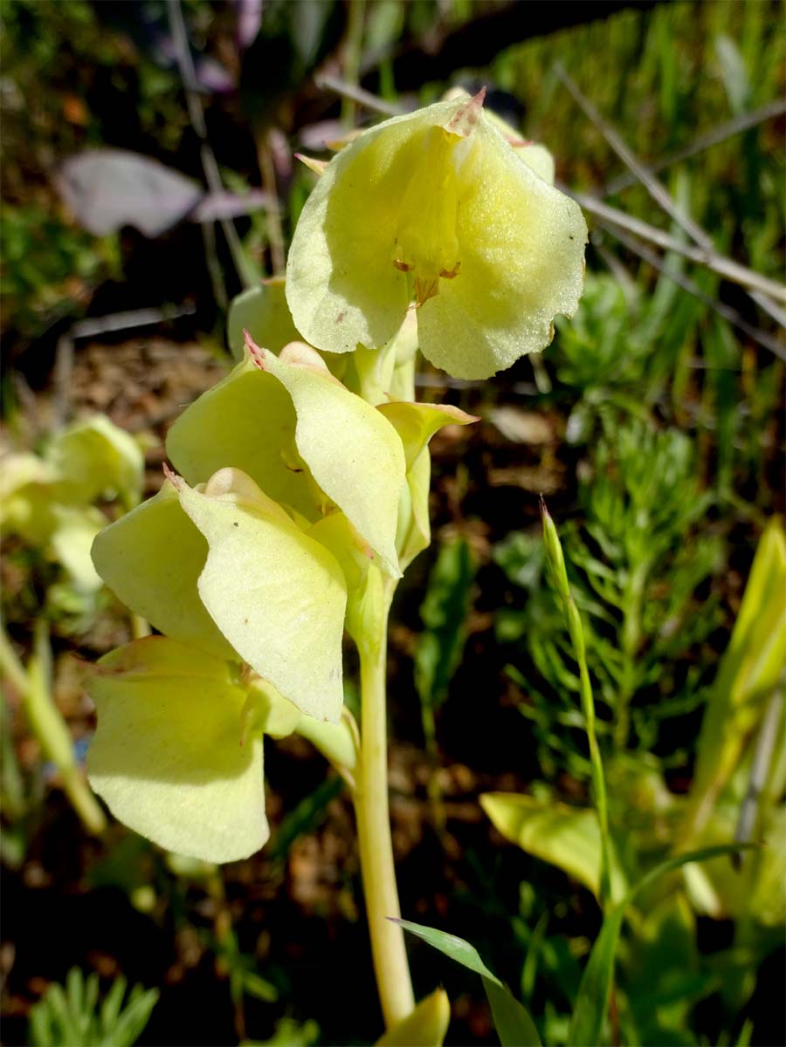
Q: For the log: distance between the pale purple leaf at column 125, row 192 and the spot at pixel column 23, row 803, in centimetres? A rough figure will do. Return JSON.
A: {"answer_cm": 15}
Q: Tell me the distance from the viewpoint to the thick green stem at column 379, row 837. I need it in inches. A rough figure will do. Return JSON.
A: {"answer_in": 6}
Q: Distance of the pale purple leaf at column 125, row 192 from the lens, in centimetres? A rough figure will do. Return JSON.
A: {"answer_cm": 31}
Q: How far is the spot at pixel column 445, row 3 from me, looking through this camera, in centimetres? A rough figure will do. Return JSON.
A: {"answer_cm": 39}
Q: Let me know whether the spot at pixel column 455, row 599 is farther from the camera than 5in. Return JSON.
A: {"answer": true}
